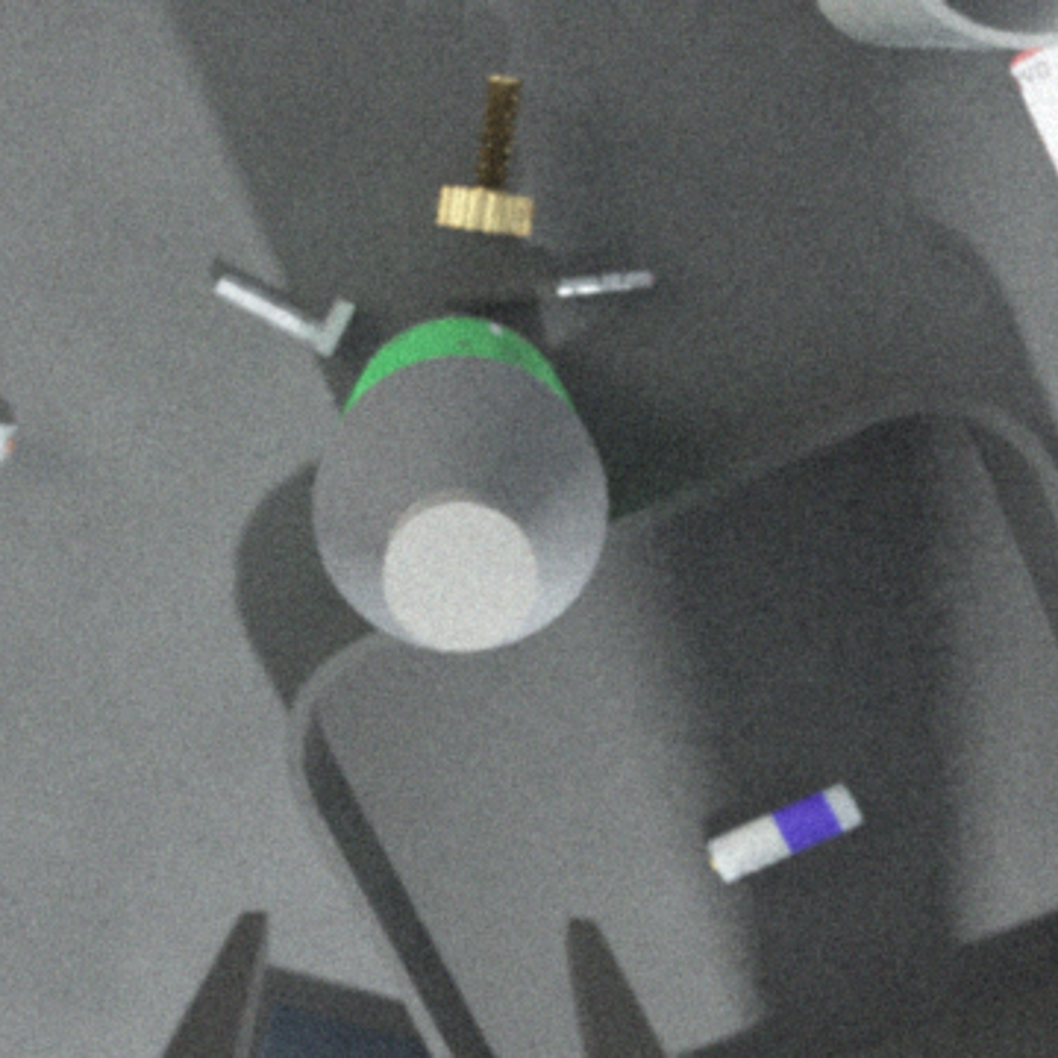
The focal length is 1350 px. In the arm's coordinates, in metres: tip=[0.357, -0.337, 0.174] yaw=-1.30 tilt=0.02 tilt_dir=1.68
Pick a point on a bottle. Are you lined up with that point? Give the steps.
Bottle: at (459, 448)
Spot straight below the gripper: (434, 598)
Offset right in the picture ≈ 0.004 m
Offset up in the picture ≈ 0.024 m
Picture right, in the arm's axes = (cos(yaw), sin(yaw)) = (cos(-1.30), sin(-1.30)) = (0.267, -0.964)
Picture up, in the arm's axes = (-sin(yaw), cos(yaw)) = (0.964, 0.267)
Move = offset right × picture right + offset up × picture up = 0.004 × (0.267, -0.964) + 0.024 × (0.964, 0.267) = (0.024, 0.003) m
Target = tip + move = (0.357, -0.337) + (0.024, 0.003) = (0.381, -0.334) m
Distance to move = √(0.024² + 0.003²) = 0.024 m
Lined up (within 0.02 m)? 0.024 ≥ 0.02, so no
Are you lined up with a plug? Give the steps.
Plug: at (539, 289)
Spot straight below the gripper: (434, 598)
Offset right in the picture ≈ 0.030 m
Offset up in the picture ≈ 0.048 m
Picture right, in the arm's axes = (cos(yaw), sin(yaw)) = (cos(-1.30), sin(-1.30)) = (0.267, -0.964)
Picture up, in the arm's axes = (-sin(yaw), cos(yaw)) = (0.964, 0.267)
Move = offset right × picture right + offset up × picture up = 0.030 × (0.267, -0.964) + 0.048 × (0.964, 0.267) = (0.054, -0.016) m
Target = tip + move = (0.357, -0.337) + (0.054, -0.016) = (0.411, -0.353) m
Distance to move = √(0.054² + (-0.016)²) = 0.056 m
Lined up (within 0.02 m)? 0.056 ≥ 0.02, so no
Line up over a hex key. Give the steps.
Hex key: at (292, 318)
Spot straight below the gripper: (434, 598)
Offset right in the picture ≈ -0.048 m
Offset up in the picture ≈ 0.037 m
Picture right, in the arm's axes = (cos(yaw), sin(yaw)) = (cos(-1.30), sin(-1.30)) = (0.267, -0.964)
Picture up, in the arm's axes = (-sin(yaw), cos(yaw)) = (0.964, 0.267)
Move = offset right × picture right + offset up × picture up = -0.048 × (0.267, -0.964) + 0.037 × (0.964, 0.267) = (0.023, 0.056) m
Target = tip + move = (0.357, -0.337) + (0.023, 0.056) = (0.380, -0.281) m
Distance to move = √(0.023² + 0.056²) = 0.061 m
Lined up before the move (within 0.02 m)? 0.061 ≥ 0.02, so no
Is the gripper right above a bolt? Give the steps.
Bolt: at (492, 171)
Spot straight below the gripper: (434, 598)
Offset right in the picture ≈ 0.014 m
Offset up in the picture ≈ 0.083 m
Picture right, in the arm's axes = (cos(yaw), sin(yaw)) = (cos(-1.30), sin(-1.30)) = (0.267, -0.964)
Picture up, in the arm's axes = (-sin(yaw), cos(yaw)) = (0.964, 0.267)
Move = offset right × picture right + offset up × picture up = 0.014 × (0.267, -0.964) + 0.083 × (0.964, 0.267) = (0.084, 0.009) m
Target = tip + move = (0.357, -0.337) + (0.084, 0.009) = (0.441, -0.328) m
Distance to move = √(0.084² + 0.009²) = 0.084 m
Lined up (within 0.02 m)? 0.084 ≥ 0.02, so no
